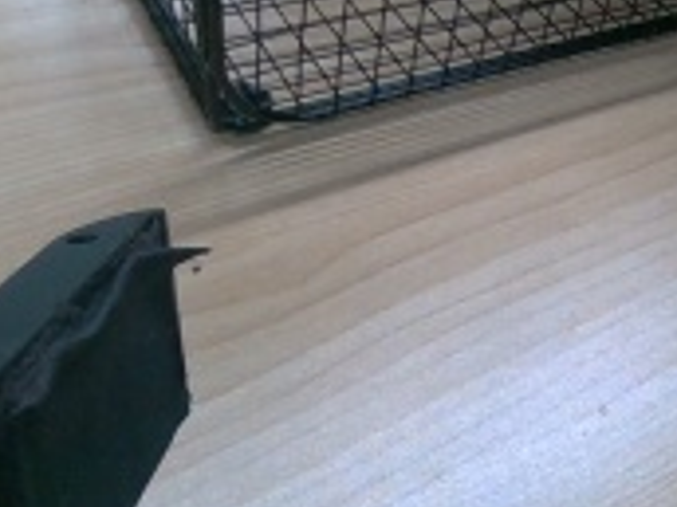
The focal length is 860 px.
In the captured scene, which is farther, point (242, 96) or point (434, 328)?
point (242, 96)

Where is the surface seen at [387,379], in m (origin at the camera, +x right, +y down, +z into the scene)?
(0.013, 0.033, 0.220)

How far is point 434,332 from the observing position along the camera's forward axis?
0.756 feet

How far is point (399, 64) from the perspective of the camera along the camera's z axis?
0.297 metres

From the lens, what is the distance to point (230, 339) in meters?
0.225

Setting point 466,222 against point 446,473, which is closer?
point 446,473

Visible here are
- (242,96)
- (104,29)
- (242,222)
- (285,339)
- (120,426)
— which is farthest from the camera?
(104,29)

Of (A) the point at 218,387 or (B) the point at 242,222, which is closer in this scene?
(A) the point at 218,387

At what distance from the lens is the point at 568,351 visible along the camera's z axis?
0.749ft

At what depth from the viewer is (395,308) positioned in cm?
23.5

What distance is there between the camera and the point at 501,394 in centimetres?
21.9

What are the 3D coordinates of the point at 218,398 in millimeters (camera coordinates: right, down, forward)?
(-29, 36, 214)

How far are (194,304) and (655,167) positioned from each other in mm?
156

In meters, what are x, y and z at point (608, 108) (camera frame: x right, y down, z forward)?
(0.095, -0.051, 0.294)

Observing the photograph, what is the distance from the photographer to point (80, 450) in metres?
0.085

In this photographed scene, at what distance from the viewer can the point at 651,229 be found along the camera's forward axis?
0.259 meters

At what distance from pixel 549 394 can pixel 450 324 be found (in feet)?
0.108

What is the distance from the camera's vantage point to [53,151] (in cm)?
26.1

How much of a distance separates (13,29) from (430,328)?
171mm

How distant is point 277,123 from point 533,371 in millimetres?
113

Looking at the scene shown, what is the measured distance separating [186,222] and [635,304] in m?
0.131

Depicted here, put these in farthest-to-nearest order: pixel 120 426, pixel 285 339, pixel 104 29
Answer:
pixel 104 29 → pixel 285 339 → pixel 120 426
